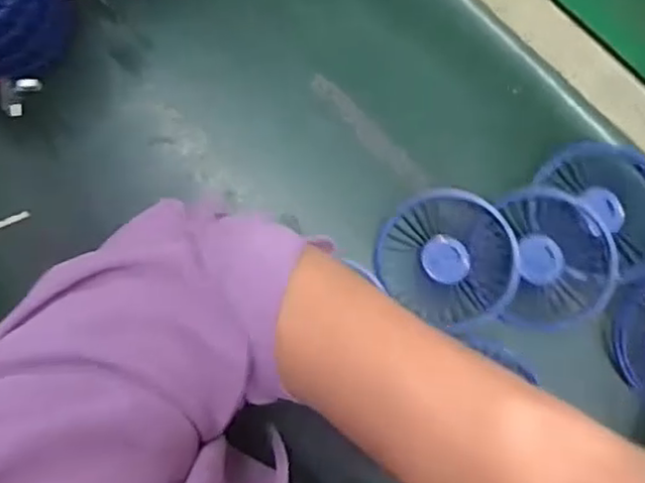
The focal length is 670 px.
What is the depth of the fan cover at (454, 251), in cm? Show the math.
Endpoints: (373, 260), (517, 260)
True size: about 9.6 cm
Size in the image = 517 - 373 = 144 px
Depth = focal length * true size / size in the image = 670 * 9.6 / 144 = 44.7 cm
